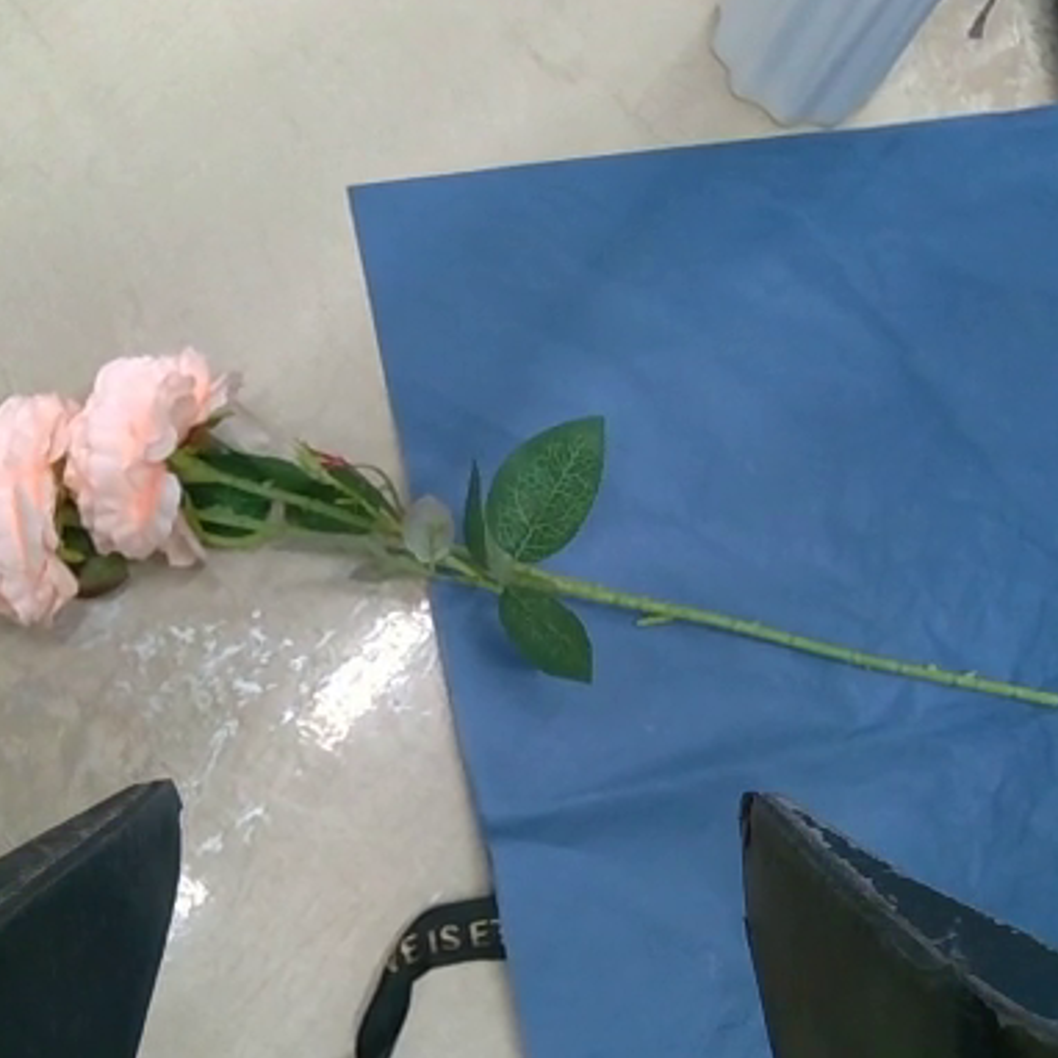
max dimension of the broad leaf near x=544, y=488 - 0.051 metres
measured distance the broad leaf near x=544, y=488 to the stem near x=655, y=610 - 0.105 metres
